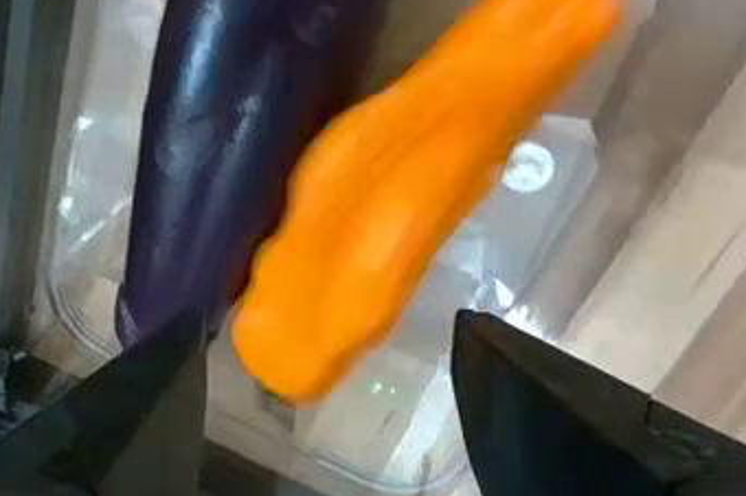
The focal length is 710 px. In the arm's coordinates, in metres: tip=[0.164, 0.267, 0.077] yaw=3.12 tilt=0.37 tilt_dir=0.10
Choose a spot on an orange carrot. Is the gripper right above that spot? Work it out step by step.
Orange carrot: at (424, 143)
Spot straight below the gripper: (390, 234)
Gap right in the image ~ 0.006 m
Gap up in the image ~ 0.019 m
Image right, in the arm's axes = (cos(yaw), sin(yaw)) = (cos(3.12), sin(3.12)) = (-1.000, 0.022)
Image up, in the arm's axes = (-sin(yaw), cos(yaw)) = (-0.022, -1.000)
Move = gap right * image right + gap up * image up = 0.006 * (-1.000, 0.022) + 0.019 * (-0.022, -1.000) = (-0.006, -0.019) m
New position = tip + move = (0.164, 0.267) + (-0.006, -0.019) = (0.158, 0.248) m
Length of the move = sqrt((-0.006)**2 + (-0.019)**2) = 0.01992 m
Lined up (within 0.02 m)? 0.01992 < 0.02, so yes
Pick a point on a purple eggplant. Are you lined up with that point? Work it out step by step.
Purple eggplant: at (251, 75)
Spot straight below the gripper: (390, 234)
Gap right in the image ~ -0.030 m
Gap up in the image ~ 0.031 m
Image right, in the arm's axes = (cos(yaw), sin(yaw)) = (cos(3.12), sin(3.12)) = (-1.000, 0.022)
Image up, in the arm's axes = (-sin(yaw), cos(yaw)) = (-0.022, -1.000)
Move = gap right * image right + gap up * image up = -0.030 * (-1.000, 0.022) + 0.031 * (-0.022, -1.000) = (0.029, -0.032) m
New position = tip + move = (0.164, 0.267) + (0.029, -0.032) = (0.193, 0.235) m
Length of the move = sqrt(0.029**2 + (-0.032)**2) = 0.043 m
Lined up (within 0.02 m)? 0.043 >= 0.02, so no
